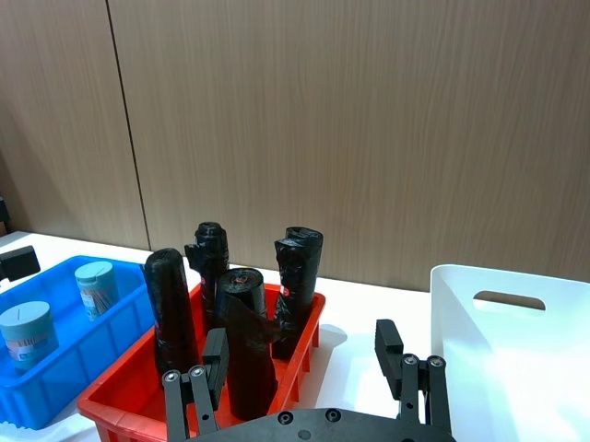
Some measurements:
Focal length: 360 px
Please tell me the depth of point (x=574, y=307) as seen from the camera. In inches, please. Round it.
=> 16 in.
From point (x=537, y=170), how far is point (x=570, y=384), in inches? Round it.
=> ~11 in
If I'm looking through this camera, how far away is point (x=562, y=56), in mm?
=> 438 mm.
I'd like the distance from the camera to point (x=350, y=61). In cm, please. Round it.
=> 52 cm from the camera.
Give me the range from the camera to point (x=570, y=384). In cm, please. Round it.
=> That's 41 cm.
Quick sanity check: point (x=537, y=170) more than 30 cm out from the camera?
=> Yes
